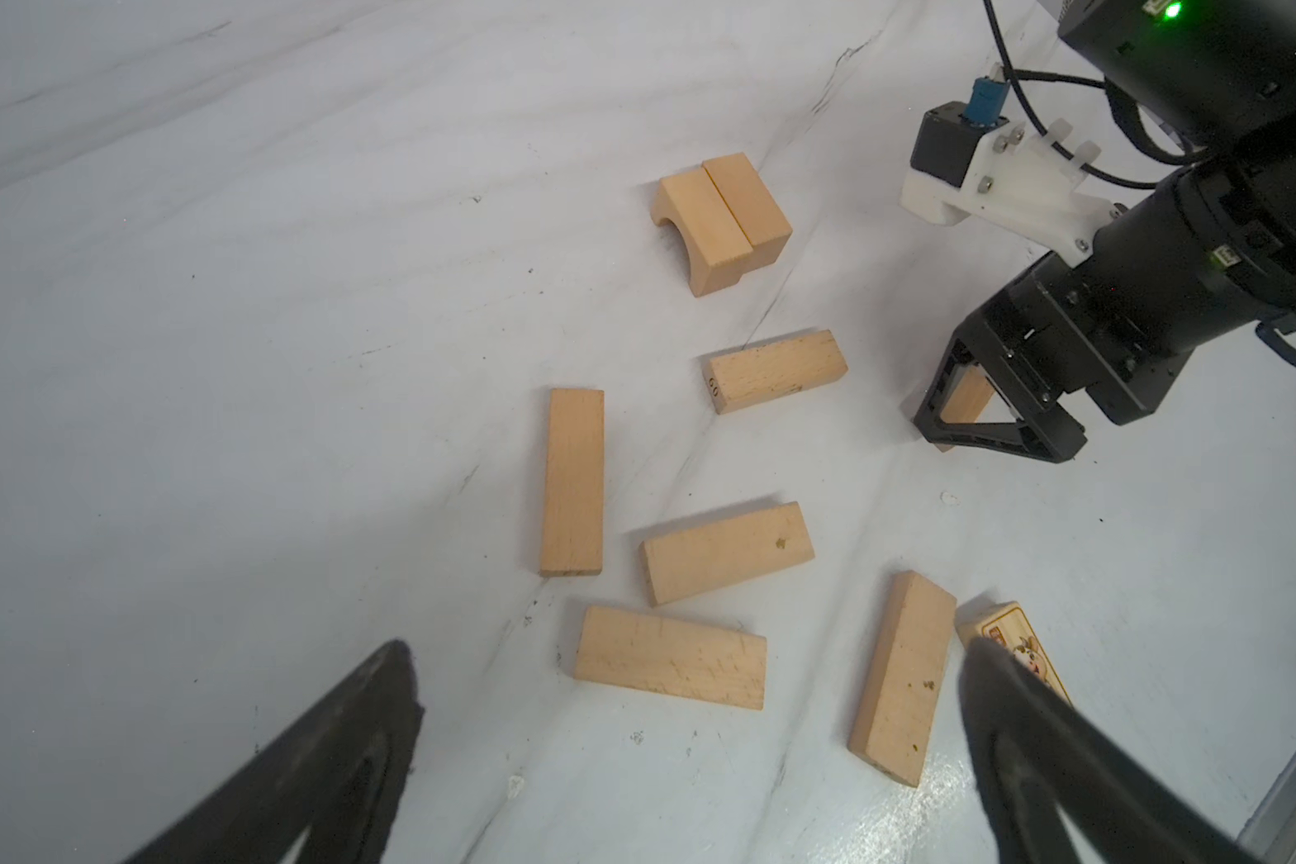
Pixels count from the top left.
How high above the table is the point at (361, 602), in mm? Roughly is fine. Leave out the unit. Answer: 0
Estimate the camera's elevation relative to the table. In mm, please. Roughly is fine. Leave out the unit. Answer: 255
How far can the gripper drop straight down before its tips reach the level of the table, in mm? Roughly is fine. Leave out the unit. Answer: 151
